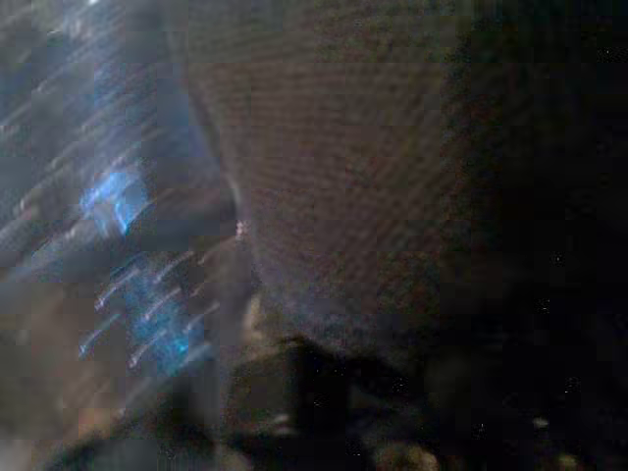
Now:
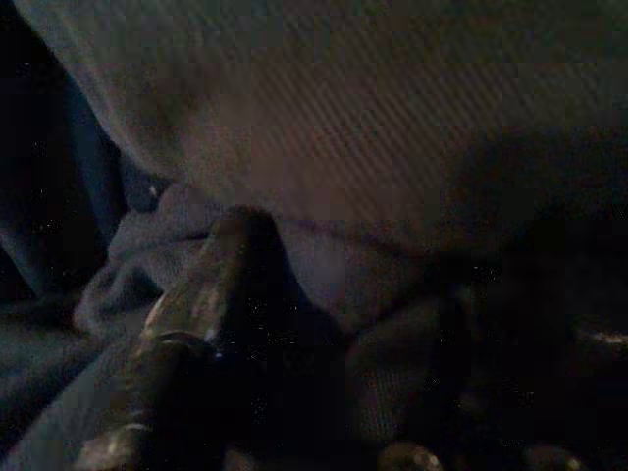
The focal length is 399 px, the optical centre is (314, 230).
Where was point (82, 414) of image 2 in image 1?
out of view
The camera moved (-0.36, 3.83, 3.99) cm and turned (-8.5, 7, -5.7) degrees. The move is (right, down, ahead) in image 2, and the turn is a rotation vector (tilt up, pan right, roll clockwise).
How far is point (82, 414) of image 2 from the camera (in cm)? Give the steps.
Same point in image 1: out of view, so can't triangulate
Depth ≈ 6.5 cm
